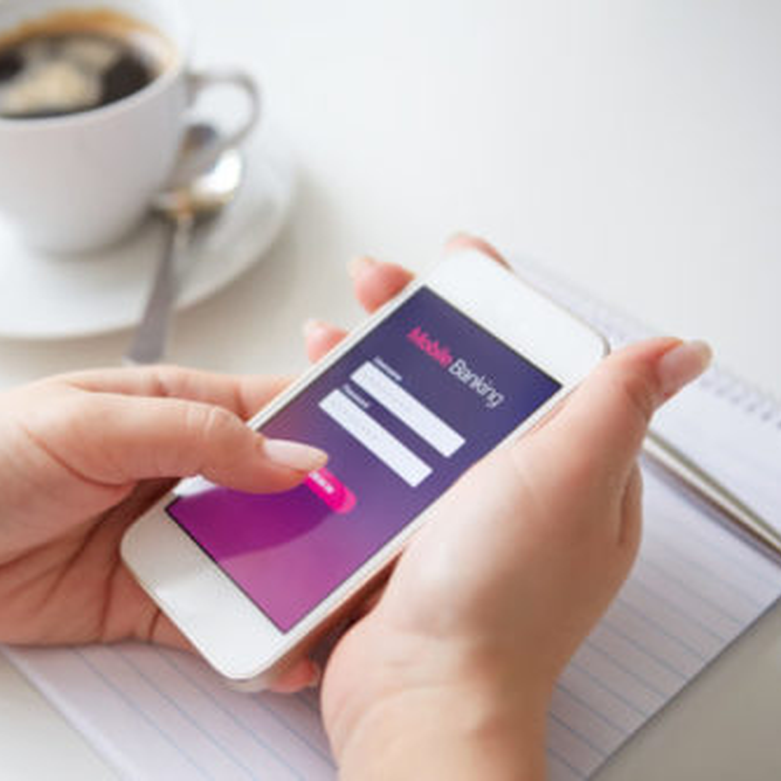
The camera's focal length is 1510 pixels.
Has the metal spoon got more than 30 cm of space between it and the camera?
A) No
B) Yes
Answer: B
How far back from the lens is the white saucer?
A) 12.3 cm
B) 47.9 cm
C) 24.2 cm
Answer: B
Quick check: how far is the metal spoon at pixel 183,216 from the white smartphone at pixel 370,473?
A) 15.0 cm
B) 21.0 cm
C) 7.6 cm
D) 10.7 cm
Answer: A
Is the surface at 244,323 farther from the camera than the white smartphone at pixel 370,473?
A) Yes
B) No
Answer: A
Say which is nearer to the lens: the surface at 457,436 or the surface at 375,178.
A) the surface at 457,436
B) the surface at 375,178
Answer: A
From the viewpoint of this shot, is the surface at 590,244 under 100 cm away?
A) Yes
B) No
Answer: A
